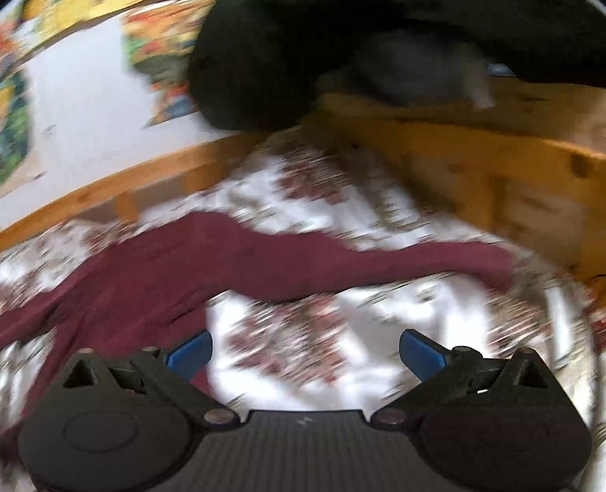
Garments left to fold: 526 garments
Question: i need the depth for the wooden side rail @ 481,165
Tell me briefly.
Answer: That's 0.302 meters.

Question: Give the depth of the point at 244,90 relative to the camera. Tell me briefly.
Answer: The depth is 0.397 meters.

Question: Which of the point at 257,36 and the point at 328,395 is at the front, depth-wise? Tell me briefly.
Answer: Going with the point at 328,395.

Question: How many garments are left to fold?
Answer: There are 526 garments left to fold.

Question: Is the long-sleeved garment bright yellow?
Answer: No, the long-sleeved garment is maroon, not bright yellow.

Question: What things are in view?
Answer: In view are a long-sleeved garment, patterned bedding, a wooden frame, colorful pictures on a white wall, a dark object at the top and a black gripper with blue pads.

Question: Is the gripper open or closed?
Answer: The gripper is open, with its two fingers apart.

Question: Camera-to-point at 290,334 range? Tell me briefly.
Answer: About 0.316 meters.

